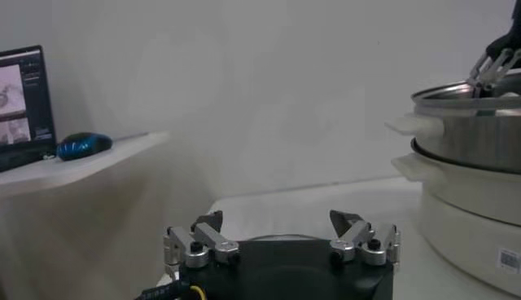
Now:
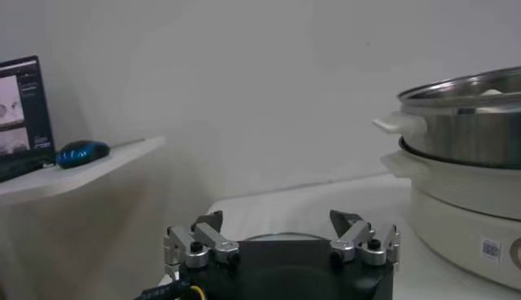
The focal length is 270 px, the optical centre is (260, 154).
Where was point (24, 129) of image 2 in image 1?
[25, 119]
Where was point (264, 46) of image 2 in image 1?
[272, 43]
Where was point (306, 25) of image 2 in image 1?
[316, 22]
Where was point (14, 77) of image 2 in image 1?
[17, 66]
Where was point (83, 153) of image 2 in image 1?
[84, 146]
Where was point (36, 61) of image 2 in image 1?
[40, 51]
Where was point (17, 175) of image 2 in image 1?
[17, 166]
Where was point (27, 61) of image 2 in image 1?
[30, 51]
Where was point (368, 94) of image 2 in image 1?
[377, 94]
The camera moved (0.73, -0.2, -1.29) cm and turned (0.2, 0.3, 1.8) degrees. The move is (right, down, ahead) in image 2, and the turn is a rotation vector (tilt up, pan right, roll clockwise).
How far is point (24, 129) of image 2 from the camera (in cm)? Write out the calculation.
Same point in image 1: (25, 119)
Lens distortion: small
With the camera's turn undone = (25, 119) rotated by (-0.2, -0.3, -1.8) degrees = (22, 127)
Disparity in x = 22 - 24 = -2 px, too small to triangulate
Depth by eye: about 64.8 cm
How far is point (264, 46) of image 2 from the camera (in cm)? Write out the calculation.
Same point in image 1: (272, 43)
Lens distortion: small
With the camera's turn undone = (272, 43) rotated by (-0.2, -0.3, -1.8) degrees = (267, 44)
Disparity in x = 267 - 264 = 3 px, too small to triangulate
Depth by eye: about 65.4 cm
